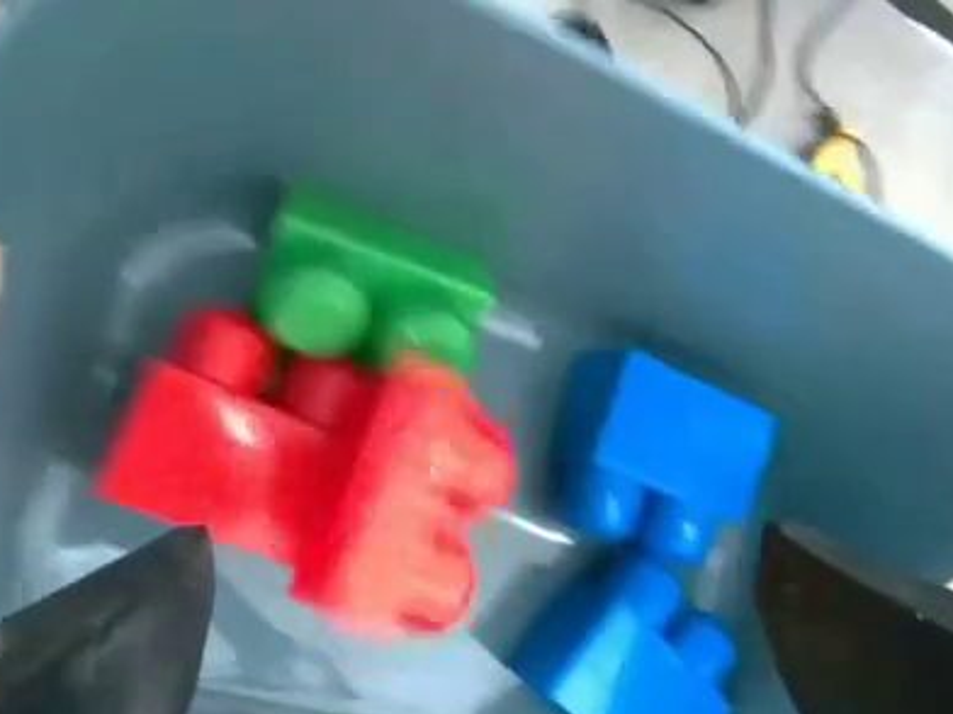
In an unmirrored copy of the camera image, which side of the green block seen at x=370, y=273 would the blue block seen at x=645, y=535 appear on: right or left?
right
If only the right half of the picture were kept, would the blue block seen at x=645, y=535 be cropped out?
no
